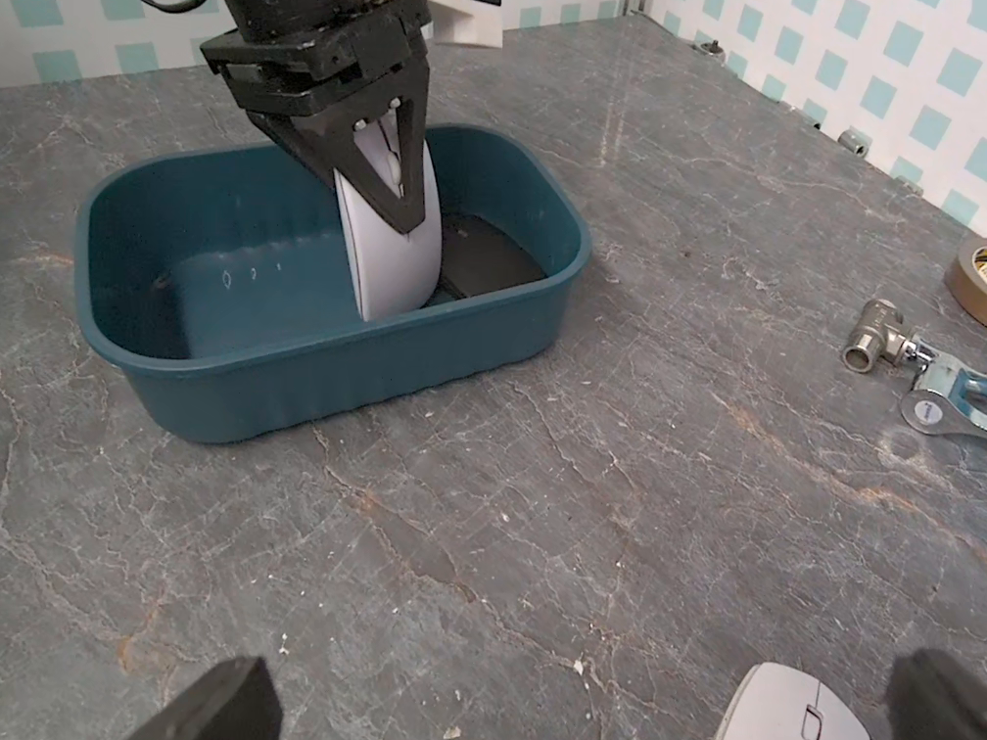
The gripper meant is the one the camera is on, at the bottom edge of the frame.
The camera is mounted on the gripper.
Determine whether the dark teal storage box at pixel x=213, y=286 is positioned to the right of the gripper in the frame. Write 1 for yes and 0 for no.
0
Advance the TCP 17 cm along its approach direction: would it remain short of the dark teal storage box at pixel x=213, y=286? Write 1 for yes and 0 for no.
1
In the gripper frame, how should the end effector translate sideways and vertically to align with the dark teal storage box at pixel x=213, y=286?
left 22.4 cm; down 6.4 cm
